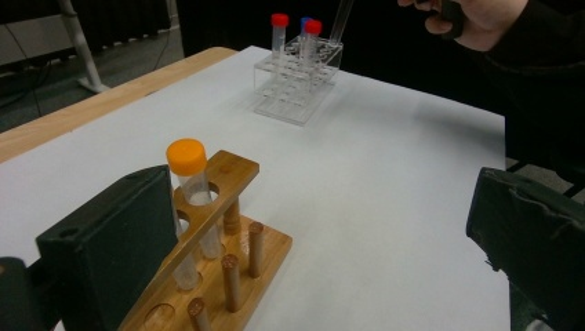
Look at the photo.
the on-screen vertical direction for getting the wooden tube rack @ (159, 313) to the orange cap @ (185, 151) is up
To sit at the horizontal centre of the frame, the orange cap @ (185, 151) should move right.
